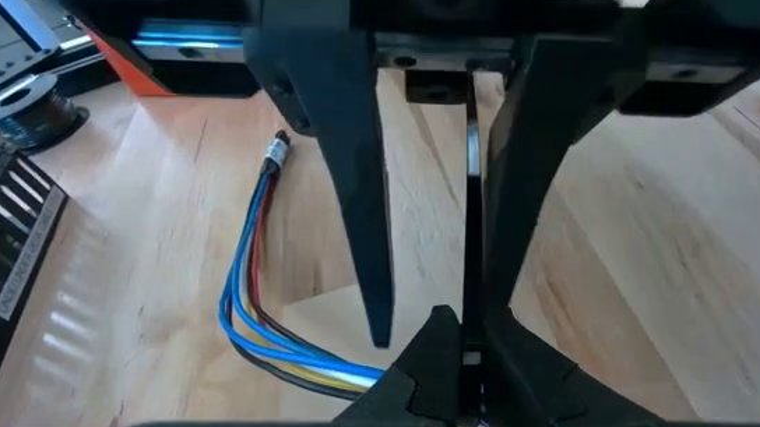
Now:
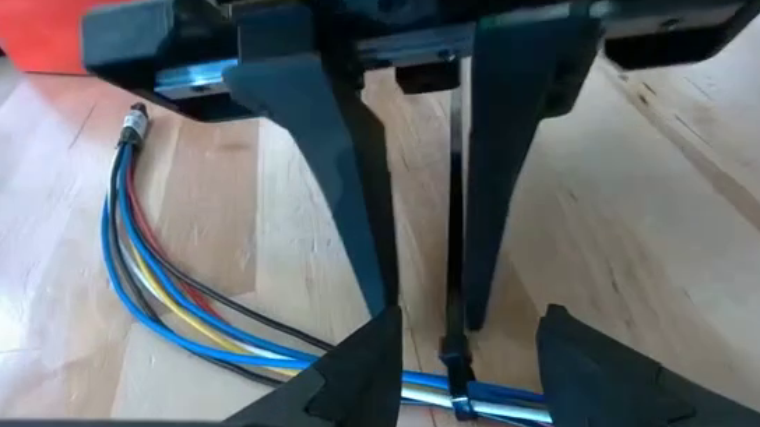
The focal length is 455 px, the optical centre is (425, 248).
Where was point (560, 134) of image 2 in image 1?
[627, 130]
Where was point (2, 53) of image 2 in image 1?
[118, 79]
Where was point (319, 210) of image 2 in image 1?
[419, 207]
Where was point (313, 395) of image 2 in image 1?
on the gripper
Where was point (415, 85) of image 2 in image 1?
moved
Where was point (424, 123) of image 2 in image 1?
hidden
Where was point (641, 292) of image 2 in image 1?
[708, 269]
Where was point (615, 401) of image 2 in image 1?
on the gripper
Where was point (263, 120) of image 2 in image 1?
hidden
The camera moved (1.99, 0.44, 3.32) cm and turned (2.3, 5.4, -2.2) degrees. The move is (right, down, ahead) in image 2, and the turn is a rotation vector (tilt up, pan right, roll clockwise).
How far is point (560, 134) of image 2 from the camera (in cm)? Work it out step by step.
Match in image 1: (627, 130)
Lens distortion: small
Without the rotation = (627, 130) rotated by (-2.3, -5.4, 2.2) degrees = (580, 160)
Shift in y = 160 - 134 = 26 px
Pixels from centre = 160 - 248 = -88 px
Depth = (focal length · move down - pixels from centre · move ahead) / shift = (455 · 0.44 - (-88) · 3.32) / 26 = (200.2 - (-292.16)) / 26 = 492.36 / 26 = 18.9 cm
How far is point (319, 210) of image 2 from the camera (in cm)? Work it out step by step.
Match in image 1: (419, 207)
Lens distortion: small
Without the rotation = (419, 207) rotated by (-2.3, -5.4, 2.2) degrees = (377, 224)
Shift in x = 377 - 319 = 58 px
Pixels from centre = 377 - 425 = -48 px
Depth = (focal length · move right - pixels from centre · move ahead) / shift = (455 · 1.99 - (-48) · 3.32) / 58 = (905.45 - (-159.36)) / 58 = 1064.81 / 58 = 18.4 cm
